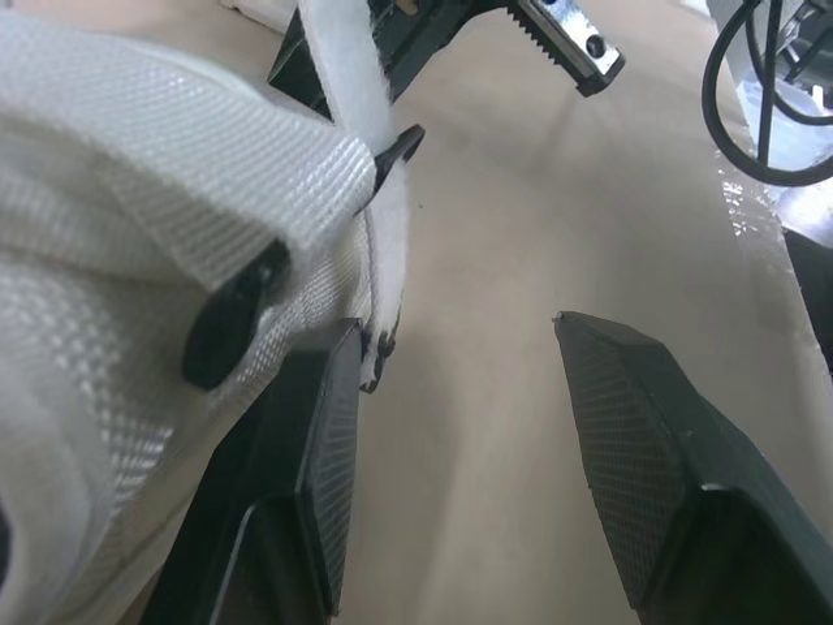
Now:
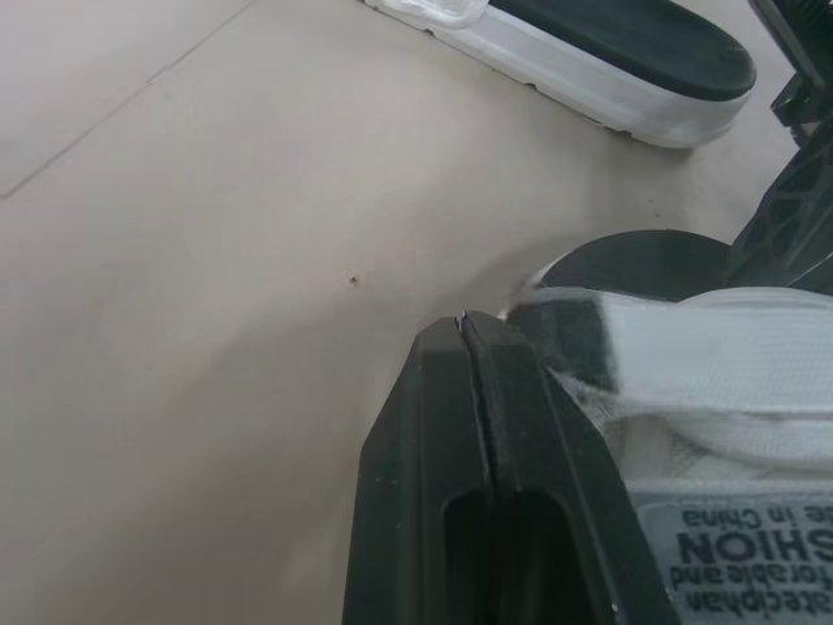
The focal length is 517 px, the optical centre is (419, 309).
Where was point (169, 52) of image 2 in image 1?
out of view
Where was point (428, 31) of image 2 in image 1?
out of view
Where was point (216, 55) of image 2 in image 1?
out of view
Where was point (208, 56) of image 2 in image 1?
out of view
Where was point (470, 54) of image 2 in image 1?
out of view
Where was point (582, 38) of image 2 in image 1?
out of view
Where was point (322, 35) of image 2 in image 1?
out of view
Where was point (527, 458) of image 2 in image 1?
on the gripper
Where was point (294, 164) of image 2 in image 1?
out of view
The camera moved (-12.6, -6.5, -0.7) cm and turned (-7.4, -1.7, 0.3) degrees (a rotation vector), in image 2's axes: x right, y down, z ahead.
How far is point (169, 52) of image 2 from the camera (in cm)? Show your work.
Same point in image 1: out of view, so can't triangulate
Depth by eye: about 18.2 cm
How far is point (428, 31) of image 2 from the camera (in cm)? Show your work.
Same point in image 1: out of view, so can't triangulate
Depth by eye: about 21.6 cm
